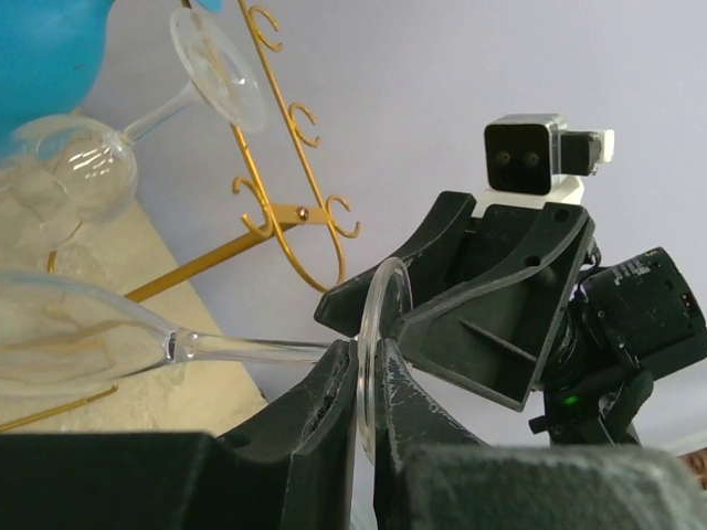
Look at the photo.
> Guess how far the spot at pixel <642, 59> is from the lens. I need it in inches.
I'd say 19.9 in.
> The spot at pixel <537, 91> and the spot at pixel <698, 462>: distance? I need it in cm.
Close to 61.5 cm.
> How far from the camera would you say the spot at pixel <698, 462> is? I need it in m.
The depth is 0.681 m.
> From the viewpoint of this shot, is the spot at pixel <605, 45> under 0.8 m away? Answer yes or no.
Yes.
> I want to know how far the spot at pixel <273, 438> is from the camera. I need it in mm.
It's 73 mm away.
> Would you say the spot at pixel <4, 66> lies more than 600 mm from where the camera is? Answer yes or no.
No.
